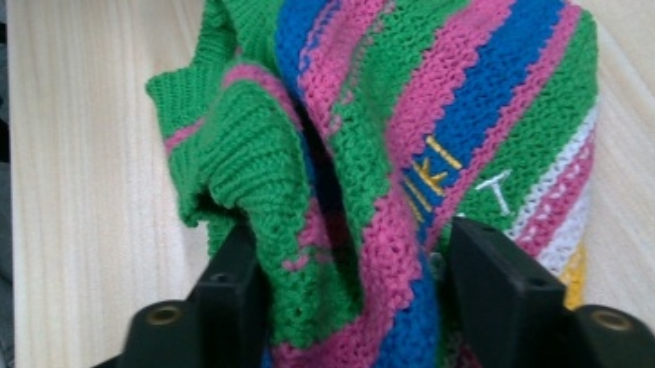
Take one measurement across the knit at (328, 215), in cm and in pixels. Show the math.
Real span ≈ 10.3 cm
Opposite edges: (181, 215), (585, 215)
Span in pixels = 585 − 181 = 404 px
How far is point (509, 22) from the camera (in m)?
0.110
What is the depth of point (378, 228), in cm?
8.0
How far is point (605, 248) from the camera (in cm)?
11.8
